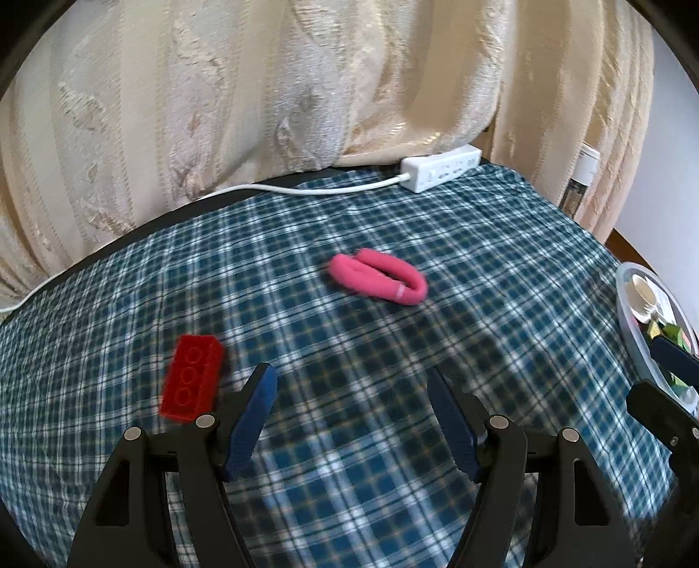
**Question:** What's farther from the viewpoint: the white power strip at pixel (428, 172) or the pink curved toy?
**Answer:** I think the white power strip.

**Question:** Tell me how long the pink curved toy is, end to end. In inches, please. A rough figure will do.
**Answer:** I'd guess 3 inches.

**Question:** Distance, the pink curved toy at pixel (358, 273) to the red toy brick at pixel (192, 373)? In inches, please. A rough figure will do.
**Answer:** Straight line: 6 inches.

